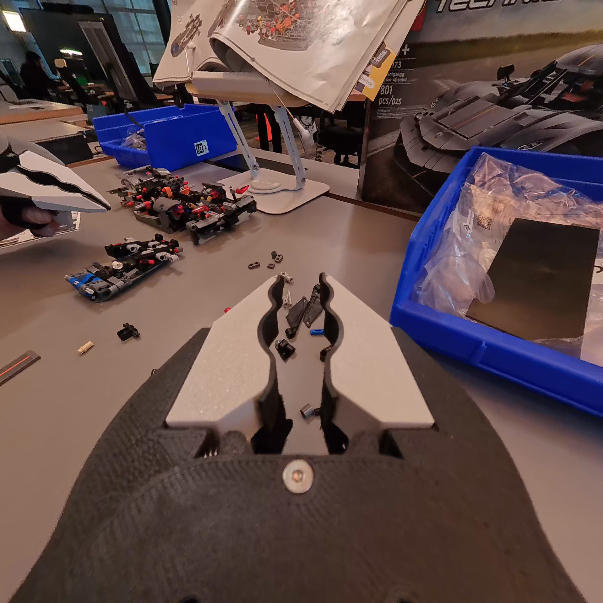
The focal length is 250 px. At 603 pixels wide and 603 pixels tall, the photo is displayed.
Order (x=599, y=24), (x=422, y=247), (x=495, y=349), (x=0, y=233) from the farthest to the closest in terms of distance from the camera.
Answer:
(x=0, y=233)
(x=599, y=24)
(x=422, y=247)
(x=495, y=349)

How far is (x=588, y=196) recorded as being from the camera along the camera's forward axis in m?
0.298

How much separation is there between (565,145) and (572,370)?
0.982 feet

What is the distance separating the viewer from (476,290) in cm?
22.0

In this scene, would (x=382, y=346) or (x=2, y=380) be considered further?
(x=2, y=380)

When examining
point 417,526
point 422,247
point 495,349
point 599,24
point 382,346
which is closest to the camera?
point 417,526

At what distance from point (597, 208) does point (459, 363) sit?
25.4 centimetres

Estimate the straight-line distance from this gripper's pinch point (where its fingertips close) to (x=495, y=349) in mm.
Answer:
139

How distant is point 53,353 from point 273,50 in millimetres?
426

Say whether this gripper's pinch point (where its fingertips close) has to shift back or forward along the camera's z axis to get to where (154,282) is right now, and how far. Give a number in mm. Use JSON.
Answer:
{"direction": "forward", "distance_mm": 158}

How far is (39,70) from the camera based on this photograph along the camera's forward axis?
3.927 metres

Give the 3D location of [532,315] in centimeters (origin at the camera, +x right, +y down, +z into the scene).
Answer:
(19.2, 1.2, 21.0)

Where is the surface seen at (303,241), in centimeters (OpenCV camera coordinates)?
(0.3, -8.8, 37.1)

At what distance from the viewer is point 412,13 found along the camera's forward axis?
0.896 feet

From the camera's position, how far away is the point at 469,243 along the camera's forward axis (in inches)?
9.96

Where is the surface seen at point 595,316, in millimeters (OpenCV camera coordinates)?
(234, 12, 201)

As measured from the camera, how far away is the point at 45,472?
16.7cm

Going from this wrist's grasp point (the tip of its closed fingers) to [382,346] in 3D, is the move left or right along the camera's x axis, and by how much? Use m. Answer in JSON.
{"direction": "right", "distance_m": 0.027}

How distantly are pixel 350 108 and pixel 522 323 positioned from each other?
2056 mm

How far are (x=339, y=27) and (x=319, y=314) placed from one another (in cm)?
34.2

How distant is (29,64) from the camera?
152.40 inches

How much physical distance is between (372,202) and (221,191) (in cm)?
26.7

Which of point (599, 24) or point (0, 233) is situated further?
point (0, 233)

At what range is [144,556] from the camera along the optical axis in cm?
4.0

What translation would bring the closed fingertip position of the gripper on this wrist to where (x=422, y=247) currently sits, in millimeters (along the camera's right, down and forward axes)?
(98, -29, 54)

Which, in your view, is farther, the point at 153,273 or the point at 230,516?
the point at 153,273

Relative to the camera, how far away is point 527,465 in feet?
0.529
